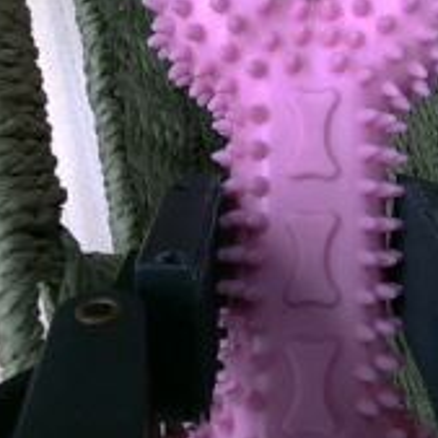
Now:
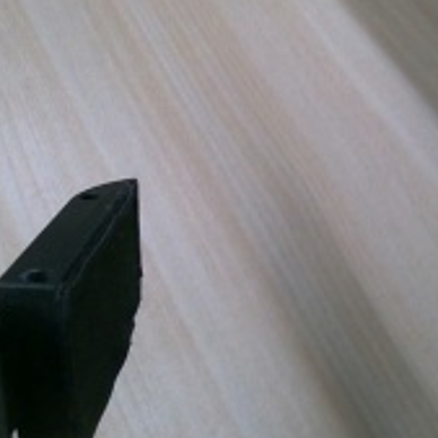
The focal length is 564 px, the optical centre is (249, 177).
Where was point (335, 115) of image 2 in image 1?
out of view
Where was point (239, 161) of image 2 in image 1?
out of view
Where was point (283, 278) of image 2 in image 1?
out of view
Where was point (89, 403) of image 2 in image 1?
on the gripper
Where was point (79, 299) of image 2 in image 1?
on the gripper
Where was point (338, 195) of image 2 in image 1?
out of view
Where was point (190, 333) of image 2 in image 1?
out of view
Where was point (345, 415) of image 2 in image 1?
out of view
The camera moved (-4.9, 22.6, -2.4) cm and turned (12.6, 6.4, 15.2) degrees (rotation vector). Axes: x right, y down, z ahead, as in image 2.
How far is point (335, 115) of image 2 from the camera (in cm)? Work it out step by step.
In image 1: out of view, so can't triangulate
Depth ≈ 17.3 cm
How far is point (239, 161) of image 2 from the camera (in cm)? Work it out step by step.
In image 1: out of view, so can't triangulate
Depth ≈ 17.4 cm
